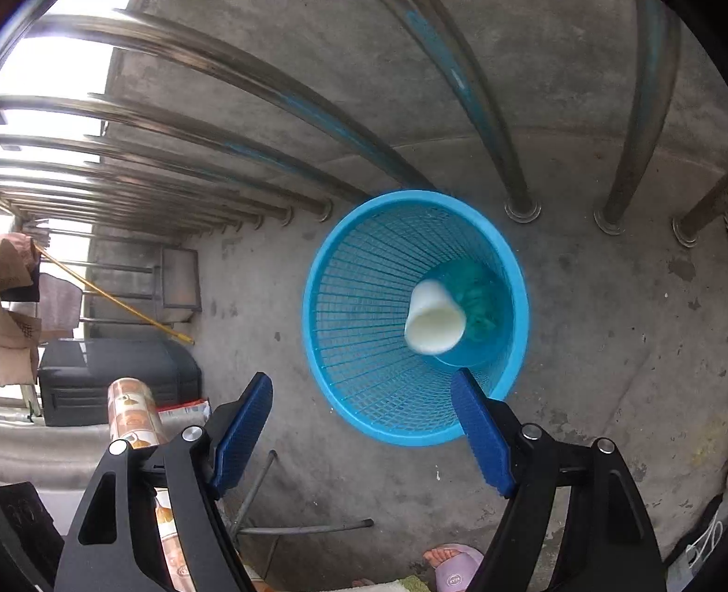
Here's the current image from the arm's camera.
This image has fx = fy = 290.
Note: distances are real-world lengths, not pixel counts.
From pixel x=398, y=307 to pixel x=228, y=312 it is 71.7 cm.
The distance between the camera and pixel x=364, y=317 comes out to 40.9 cm.
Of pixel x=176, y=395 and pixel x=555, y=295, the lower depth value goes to pixel x=555, y=295.
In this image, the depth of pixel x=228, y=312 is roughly 93.5 cm.
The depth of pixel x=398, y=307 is 45.6 cm.
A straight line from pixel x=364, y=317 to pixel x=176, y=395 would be 109.1 cm long.
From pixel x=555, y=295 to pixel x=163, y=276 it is 134.6 cm.
